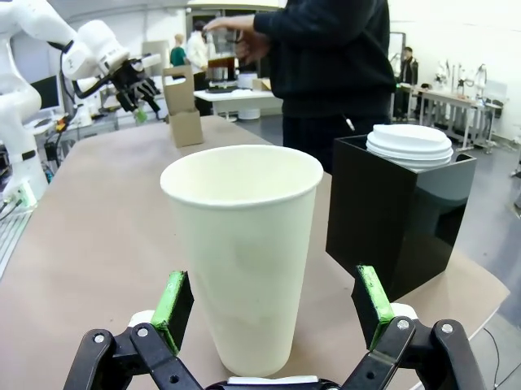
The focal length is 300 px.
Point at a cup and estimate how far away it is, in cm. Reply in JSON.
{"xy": [245, 244], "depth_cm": 13.3}
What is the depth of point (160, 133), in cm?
97.7
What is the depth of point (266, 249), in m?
0.137
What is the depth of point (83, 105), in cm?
202.5
